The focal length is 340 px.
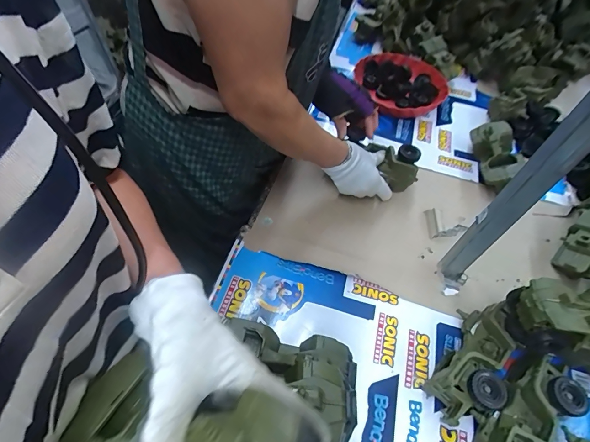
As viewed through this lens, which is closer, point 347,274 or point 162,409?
point 162,409

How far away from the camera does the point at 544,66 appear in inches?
37.40

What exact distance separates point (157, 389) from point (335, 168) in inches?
18.11

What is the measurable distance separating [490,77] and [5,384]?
45.72 inches

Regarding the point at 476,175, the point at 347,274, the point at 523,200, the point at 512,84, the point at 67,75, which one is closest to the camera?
the point at 67,75

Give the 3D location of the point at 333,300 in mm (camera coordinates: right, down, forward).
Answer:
(63, 130, 557)

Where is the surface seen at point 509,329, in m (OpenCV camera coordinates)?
(0.301, 0.153, 0.480)

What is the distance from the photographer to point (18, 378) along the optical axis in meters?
0.18

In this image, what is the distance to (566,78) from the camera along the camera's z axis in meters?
0.94

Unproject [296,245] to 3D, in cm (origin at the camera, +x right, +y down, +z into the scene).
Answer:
(0.2, 4.4, 60.7)

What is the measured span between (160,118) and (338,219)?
36.0 centimetres

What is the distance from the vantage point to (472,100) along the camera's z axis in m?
0.92

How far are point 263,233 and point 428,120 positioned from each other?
1.773 feet

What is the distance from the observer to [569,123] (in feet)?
1.17

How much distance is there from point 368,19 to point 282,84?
79.1cm

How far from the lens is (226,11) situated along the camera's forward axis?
12.63 inches

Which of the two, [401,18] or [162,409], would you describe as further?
[401,18]

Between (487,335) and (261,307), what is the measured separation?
0.33m

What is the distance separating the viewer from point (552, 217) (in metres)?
0.70

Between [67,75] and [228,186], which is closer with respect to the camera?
[67,75]

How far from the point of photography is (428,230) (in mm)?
655

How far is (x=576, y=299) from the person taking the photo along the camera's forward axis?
426 mm

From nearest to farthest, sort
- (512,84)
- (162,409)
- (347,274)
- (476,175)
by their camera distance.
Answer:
(162,409) → (347,274) → (476,175) → (512,84)
